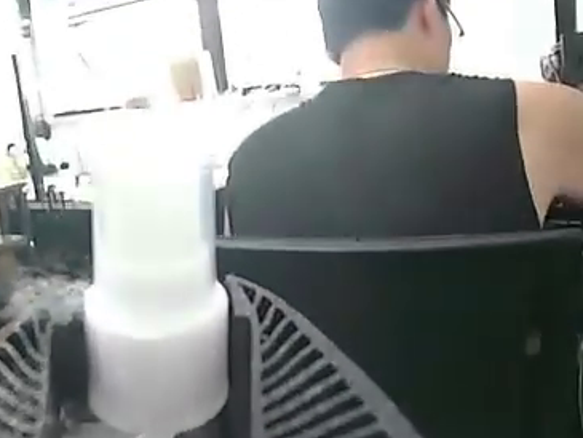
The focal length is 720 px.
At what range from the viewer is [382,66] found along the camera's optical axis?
3.115ft

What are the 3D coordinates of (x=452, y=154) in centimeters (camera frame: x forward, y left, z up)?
(82.9, -17.7, 7.3)

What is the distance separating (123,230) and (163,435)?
3.5 centimetres

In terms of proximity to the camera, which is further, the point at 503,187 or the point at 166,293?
the point at 503,187

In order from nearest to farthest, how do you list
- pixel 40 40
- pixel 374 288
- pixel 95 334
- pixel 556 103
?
pixel 95 334, pixel 374 288, pixel 556 103, pixel 40 40

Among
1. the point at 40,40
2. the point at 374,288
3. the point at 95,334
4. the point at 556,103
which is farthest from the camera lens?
the point at 40,40

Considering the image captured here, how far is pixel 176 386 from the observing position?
0.397 ft

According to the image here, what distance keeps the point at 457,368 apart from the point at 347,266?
0.506 ft

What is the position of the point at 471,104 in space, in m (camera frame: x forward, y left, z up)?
(0.844, -0.202, 0.130)

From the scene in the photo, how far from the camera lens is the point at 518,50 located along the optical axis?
2.253 metres

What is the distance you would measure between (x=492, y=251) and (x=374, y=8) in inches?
15.72

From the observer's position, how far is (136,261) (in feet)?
0.387

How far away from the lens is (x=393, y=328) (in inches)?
27.43

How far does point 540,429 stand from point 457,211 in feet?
0.762

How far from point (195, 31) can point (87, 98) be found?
637 mm

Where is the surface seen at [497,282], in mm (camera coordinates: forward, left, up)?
(697, -186, -56)

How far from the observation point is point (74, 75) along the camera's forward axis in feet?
9.919

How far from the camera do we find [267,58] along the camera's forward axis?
2.654 metres

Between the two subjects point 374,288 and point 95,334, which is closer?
point 95,334

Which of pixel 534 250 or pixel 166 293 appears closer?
pixel 166 293

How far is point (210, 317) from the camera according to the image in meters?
0.122

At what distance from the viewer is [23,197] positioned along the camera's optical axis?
7.437ft

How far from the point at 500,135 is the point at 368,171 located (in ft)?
0.487
